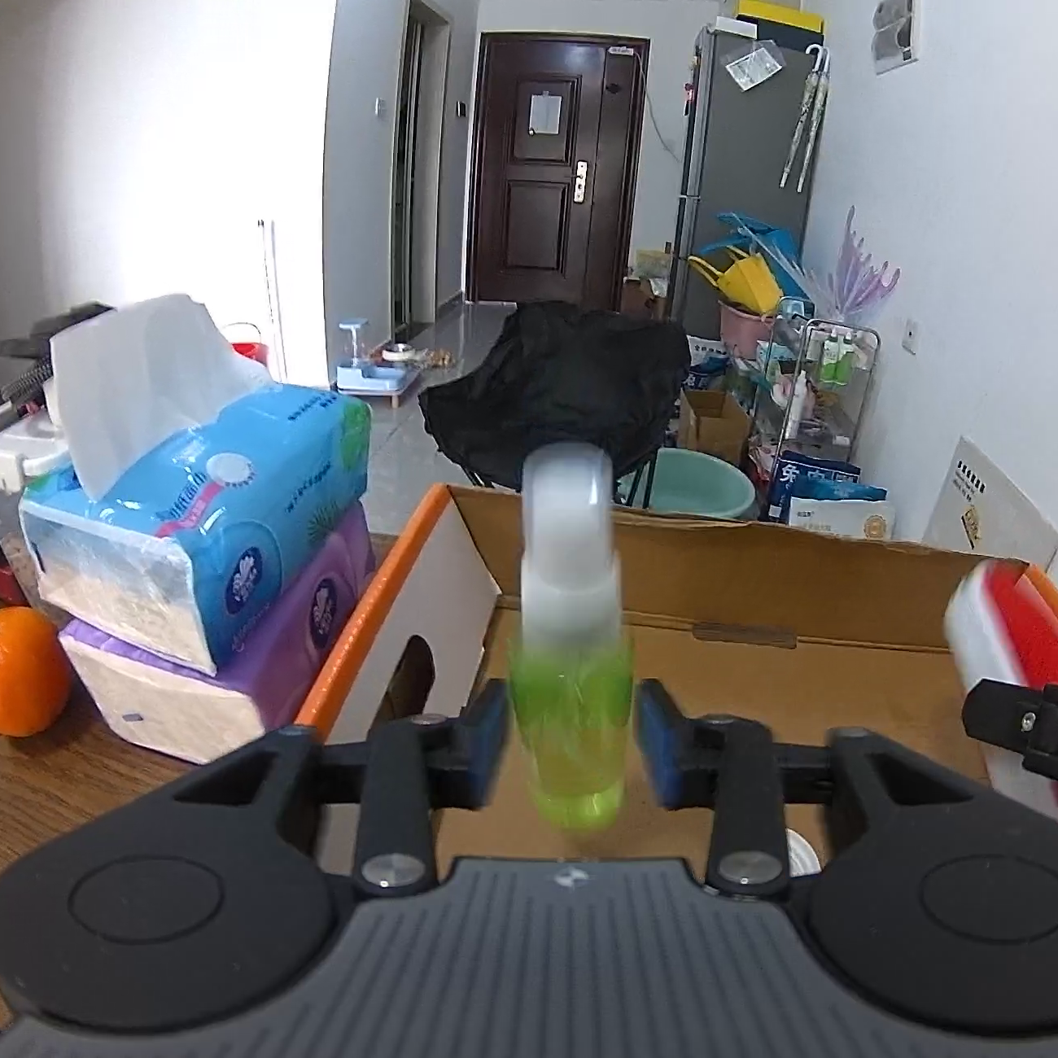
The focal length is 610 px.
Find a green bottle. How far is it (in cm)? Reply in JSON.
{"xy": [570, 662], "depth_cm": 12.7}
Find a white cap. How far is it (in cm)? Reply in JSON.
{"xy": [570, 563], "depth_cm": 11.7}
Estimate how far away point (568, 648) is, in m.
0.13
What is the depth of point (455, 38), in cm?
279.7
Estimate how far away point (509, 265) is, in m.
4.07
